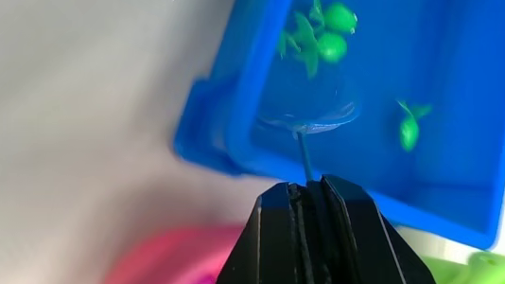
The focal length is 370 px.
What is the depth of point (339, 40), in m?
0.239
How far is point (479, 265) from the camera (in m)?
0.226
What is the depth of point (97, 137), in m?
0.192
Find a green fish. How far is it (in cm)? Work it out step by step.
Pixel: (409, 127)
Edge pixels: (414, 107), (414, 148)
Apparent size = 148 - 107 = 41 px
Physical size ≈ 3.2 cm
Distance = focal length * physical size / apparent size = 370 * 3.2 / 41 = 28.9 cm
